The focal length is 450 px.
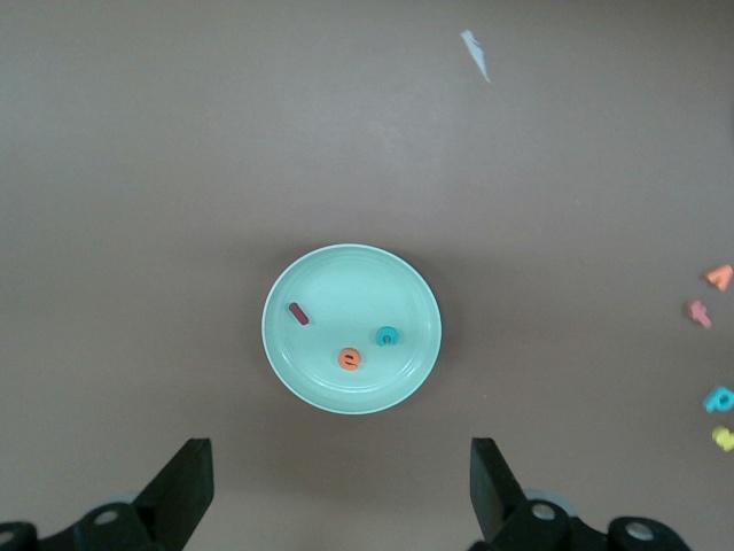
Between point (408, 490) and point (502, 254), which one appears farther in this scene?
point (408, 490)

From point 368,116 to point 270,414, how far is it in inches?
14.40

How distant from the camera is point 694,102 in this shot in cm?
45.1

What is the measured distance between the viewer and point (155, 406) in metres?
0.55

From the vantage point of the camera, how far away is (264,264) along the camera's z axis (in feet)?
1.65

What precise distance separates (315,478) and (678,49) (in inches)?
24.49

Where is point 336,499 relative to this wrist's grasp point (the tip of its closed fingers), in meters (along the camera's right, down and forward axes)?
(-0.033, 0.219, 0.403)

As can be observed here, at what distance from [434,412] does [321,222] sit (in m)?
0.26

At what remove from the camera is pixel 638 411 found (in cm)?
52.9

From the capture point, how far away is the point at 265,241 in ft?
1.63

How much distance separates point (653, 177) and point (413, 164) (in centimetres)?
25.5

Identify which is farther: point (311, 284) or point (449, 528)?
point (449, 528)

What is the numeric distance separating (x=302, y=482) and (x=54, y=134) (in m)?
0.49

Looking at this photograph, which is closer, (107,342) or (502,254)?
(502,254)

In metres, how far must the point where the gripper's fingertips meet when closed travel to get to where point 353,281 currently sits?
0.34

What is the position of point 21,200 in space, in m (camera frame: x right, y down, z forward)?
(-0.390, -0.089, 0.492)

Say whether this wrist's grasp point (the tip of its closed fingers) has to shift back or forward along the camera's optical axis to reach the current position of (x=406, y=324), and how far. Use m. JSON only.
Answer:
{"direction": "forward", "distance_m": 0.343}

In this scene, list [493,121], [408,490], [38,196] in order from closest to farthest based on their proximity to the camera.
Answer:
1. [493,121]
2. [38,196]
3. [408,490]

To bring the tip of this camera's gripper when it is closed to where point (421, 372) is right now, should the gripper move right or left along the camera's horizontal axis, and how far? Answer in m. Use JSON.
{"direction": "right", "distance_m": 0.067}

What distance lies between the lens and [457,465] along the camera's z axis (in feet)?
1.81

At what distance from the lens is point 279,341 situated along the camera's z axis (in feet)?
1.66

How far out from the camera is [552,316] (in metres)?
0.51

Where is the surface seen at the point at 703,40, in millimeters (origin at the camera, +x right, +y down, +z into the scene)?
(330, -237, 438)

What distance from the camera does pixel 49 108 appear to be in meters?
0.47

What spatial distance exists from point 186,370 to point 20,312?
0.675 ft

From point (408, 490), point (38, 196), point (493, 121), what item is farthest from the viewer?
point (408, 490)

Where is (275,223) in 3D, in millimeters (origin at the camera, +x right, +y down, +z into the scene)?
(-105, -63, 491)
